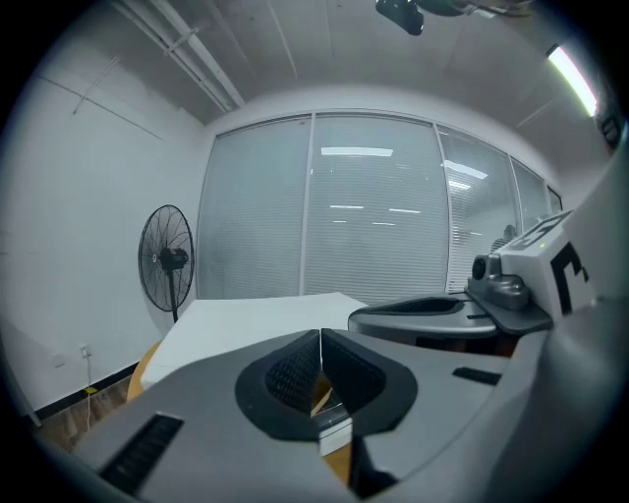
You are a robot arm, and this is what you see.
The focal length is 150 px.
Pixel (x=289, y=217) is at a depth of 105.0 cm.
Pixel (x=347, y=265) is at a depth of 98.7 cm.
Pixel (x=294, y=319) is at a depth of 26.7 cm.
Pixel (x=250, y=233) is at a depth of 110.5 cm.
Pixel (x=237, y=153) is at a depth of 112.4 cm.
